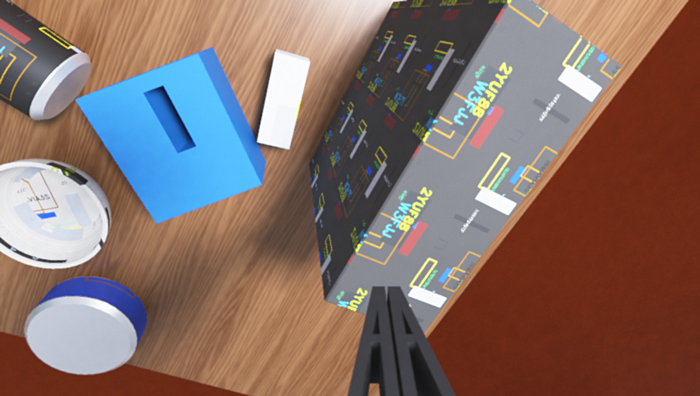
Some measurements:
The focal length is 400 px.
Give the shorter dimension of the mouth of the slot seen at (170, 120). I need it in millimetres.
~13 mm
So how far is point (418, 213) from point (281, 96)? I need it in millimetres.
~159 mm
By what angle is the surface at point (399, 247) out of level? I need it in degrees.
~0 deg
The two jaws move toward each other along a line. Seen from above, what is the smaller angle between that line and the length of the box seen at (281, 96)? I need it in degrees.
~74 deg
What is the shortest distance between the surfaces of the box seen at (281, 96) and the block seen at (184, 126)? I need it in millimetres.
~5 mm
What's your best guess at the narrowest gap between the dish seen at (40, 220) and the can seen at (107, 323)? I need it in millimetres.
~30 mm
